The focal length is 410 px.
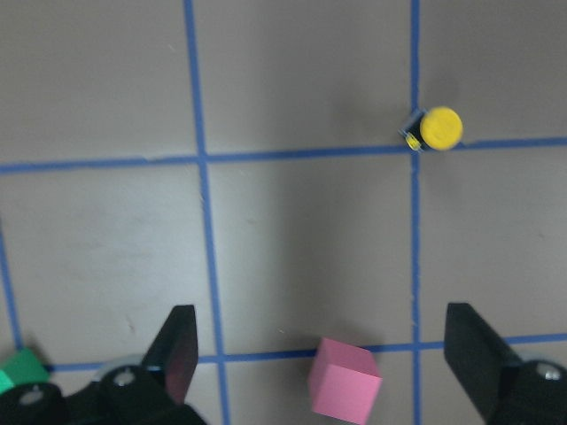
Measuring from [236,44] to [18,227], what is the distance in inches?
12.57

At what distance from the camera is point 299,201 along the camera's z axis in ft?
1.55

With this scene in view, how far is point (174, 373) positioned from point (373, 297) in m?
0.41

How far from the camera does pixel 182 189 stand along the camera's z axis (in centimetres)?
46.6

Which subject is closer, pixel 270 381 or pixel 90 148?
pixel 90 148

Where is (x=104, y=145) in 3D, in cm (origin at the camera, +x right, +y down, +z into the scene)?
(-20.4, -7.2, 45.5)

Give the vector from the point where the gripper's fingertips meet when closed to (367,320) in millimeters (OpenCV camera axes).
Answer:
(81, 94, 342)

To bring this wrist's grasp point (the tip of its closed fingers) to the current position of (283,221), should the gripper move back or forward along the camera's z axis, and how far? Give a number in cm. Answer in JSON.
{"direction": "forward", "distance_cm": 31.7}

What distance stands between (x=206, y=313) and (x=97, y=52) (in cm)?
31.3

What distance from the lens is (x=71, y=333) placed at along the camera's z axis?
49.1cm

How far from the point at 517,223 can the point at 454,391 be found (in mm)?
224

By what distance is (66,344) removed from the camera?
494 millimetres

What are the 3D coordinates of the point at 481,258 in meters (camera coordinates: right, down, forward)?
(0.227, 0.056, 0.493)

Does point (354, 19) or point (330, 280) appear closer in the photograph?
point (354, 19)

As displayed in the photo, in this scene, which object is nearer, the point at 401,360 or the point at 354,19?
the point at 354,19

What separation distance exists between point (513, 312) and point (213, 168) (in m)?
0.40

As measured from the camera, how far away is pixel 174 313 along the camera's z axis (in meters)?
0.13

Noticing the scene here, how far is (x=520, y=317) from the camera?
1.664ft

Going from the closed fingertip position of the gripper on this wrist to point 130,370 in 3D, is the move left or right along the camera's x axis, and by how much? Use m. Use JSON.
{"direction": "left", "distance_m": 0.051}

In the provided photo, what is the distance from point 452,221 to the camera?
484 mm

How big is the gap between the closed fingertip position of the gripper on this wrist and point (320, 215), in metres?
0.32

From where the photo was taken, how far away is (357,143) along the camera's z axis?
1.523 feet

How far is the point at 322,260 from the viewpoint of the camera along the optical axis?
0.49 m

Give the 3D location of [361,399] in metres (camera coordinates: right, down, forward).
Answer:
(0.077, 0.205, 0.450)

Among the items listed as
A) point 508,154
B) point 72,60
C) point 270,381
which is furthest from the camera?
point 270,381

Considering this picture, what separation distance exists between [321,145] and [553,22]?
0.28m

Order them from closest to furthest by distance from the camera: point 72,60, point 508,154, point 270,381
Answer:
point 72,60 → point 508,154 → point 270,381
